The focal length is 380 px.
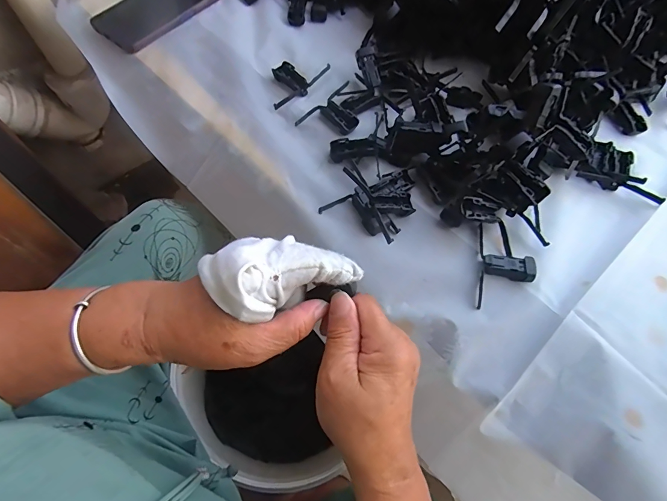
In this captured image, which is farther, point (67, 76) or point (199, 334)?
point (67, 76)

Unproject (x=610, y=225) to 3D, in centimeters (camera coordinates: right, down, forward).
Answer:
(27.6, -2.5, 37.8)

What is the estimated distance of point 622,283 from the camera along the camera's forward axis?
339 millimetres

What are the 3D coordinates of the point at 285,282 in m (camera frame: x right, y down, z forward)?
(-0.028, 0.019, 0.225)

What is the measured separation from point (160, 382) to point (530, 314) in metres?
0.377

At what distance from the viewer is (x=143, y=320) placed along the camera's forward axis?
228 millimetres

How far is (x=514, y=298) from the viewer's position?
338 mm

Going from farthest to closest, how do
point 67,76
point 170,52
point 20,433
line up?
point 67,76
point 170,52
point 20,433

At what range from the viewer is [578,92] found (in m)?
0.400

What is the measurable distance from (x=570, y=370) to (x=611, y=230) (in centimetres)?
16.0

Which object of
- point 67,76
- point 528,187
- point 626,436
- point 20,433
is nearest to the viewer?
point 20,433

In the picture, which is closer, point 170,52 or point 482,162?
point 482,162

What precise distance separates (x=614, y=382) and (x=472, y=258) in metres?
0.143

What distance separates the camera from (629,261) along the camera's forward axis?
34.8cm

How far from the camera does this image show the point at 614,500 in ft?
0.883

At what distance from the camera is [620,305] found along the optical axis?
331 mm

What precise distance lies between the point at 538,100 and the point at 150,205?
40.4 cm

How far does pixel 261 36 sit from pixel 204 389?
1.674 feet

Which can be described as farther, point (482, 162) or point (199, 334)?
point (482, 162)

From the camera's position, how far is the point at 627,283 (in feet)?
1.114

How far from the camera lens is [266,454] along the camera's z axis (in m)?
0.562

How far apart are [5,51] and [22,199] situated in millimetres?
222

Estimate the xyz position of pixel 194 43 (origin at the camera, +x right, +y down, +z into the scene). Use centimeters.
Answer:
(-16.6, -24.7, 45.2)
